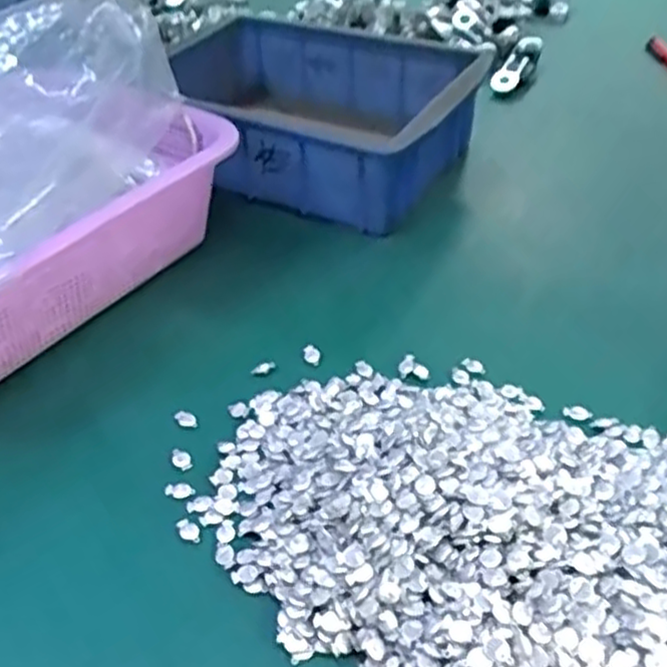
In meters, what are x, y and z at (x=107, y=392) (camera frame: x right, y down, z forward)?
(-0.123, 0.032, 0.403)

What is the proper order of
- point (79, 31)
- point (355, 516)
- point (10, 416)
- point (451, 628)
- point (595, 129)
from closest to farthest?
point (451, 628) → point (355, 516) → point (10, 416) → point (79, 31) → point (595, 129)

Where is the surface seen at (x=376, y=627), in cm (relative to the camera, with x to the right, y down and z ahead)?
(1.7, 11.6, 29.3)

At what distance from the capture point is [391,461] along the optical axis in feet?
1.087

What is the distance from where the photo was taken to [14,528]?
34.0 centimetres

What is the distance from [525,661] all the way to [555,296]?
252 millimetres

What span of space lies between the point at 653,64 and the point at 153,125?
19.27 inches

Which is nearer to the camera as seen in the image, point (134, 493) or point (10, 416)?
point (134, 493)

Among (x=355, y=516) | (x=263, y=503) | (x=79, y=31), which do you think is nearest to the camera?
(x=355, y=516)

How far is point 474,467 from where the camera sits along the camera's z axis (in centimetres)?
32.5

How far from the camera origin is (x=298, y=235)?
1.714 feet

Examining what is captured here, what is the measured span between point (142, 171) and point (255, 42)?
0.825 feet

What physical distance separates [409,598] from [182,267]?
288 millimetres

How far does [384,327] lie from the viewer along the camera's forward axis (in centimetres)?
44.3

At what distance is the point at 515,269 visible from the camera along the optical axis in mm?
487

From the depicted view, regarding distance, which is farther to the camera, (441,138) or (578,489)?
(441,138)

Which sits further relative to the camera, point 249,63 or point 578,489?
point 249,63

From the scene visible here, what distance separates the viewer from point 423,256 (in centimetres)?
50.3

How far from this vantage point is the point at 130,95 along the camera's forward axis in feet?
1.516

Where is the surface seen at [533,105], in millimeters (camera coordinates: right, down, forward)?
(175, -199, 673)

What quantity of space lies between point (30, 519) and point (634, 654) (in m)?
0.263

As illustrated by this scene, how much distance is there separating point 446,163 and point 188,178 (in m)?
0.222

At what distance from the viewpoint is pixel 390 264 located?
0.494 metres
